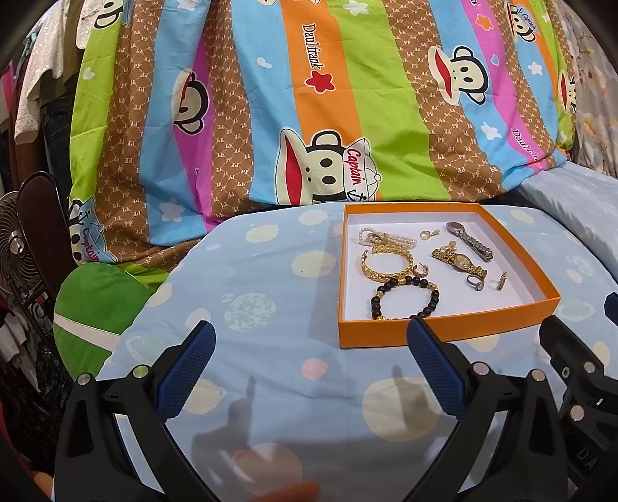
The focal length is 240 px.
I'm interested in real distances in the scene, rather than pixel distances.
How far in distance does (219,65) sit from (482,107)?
70.3cm

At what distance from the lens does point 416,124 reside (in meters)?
0.42

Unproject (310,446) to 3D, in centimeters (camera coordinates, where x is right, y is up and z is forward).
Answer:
(0.1, -12.0, 10.9)

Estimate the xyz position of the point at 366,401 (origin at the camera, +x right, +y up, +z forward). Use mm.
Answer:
(38, -99, 130)

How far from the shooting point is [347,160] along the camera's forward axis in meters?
0.46

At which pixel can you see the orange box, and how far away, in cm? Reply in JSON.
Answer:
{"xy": [443, 328], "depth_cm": 14.6}

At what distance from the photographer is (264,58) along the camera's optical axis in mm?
402

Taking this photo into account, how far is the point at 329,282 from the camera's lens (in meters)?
0.24

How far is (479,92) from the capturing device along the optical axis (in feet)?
1.32

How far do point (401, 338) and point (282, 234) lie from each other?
226mm

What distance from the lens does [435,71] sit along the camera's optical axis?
41.1 cm

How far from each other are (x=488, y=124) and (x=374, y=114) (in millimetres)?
325

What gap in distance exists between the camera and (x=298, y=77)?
424 mm

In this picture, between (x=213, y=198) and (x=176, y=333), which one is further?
(x=213, y=198)

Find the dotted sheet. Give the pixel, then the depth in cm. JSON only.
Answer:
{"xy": [247, 309], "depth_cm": 22.1}

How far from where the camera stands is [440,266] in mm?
230

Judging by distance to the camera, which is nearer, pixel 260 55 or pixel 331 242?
pixel 331 242

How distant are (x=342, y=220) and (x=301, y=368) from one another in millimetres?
235

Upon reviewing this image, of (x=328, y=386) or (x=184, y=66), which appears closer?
(x=328, y=386)
